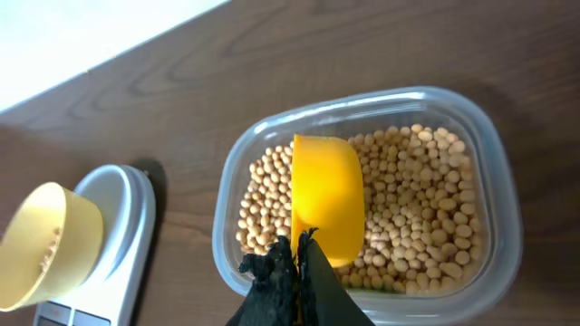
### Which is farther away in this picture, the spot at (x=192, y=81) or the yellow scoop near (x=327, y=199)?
spot at (x=192, y=81)

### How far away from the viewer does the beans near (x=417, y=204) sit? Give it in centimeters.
16.9

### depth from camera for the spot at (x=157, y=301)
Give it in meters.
0.289

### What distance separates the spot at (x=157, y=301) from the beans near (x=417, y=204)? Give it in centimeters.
26.2

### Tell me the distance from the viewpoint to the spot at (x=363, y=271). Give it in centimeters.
16.4

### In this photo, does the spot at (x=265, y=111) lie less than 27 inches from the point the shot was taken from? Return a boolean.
True

